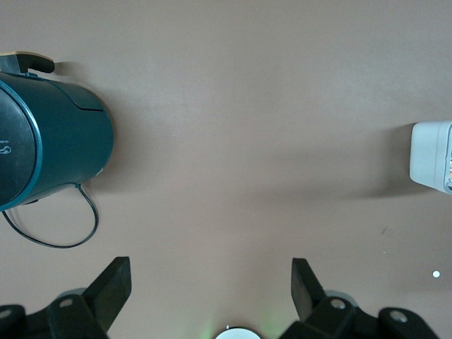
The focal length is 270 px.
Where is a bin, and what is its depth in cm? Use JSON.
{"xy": [431, 162], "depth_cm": 57.0}
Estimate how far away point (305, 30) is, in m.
0.600
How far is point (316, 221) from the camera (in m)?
0.677
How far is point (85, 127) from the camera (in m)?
0.512
